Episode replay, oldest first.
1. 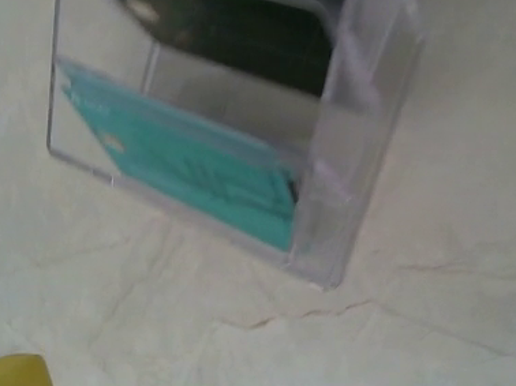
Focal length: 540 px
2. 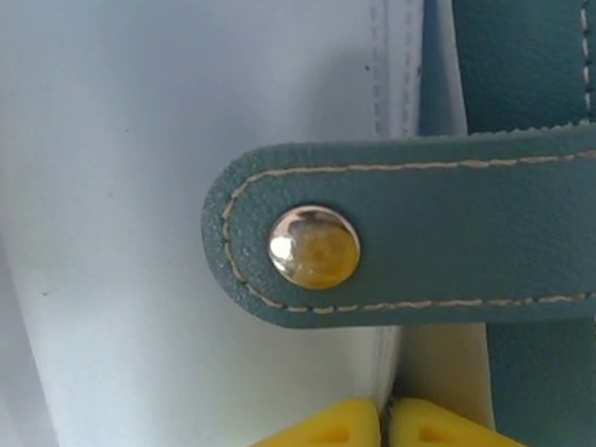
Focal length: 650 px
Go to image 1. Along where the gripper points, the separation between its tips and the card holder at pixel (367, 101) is nine centimetres.
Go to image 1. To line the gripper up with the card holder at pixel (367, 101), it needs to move two centimetres right.
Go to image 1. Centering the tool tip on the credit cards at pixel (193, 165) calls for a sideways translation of three centimetres left.
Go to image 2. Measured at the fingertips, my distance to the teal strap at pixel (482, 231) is four centimetres.
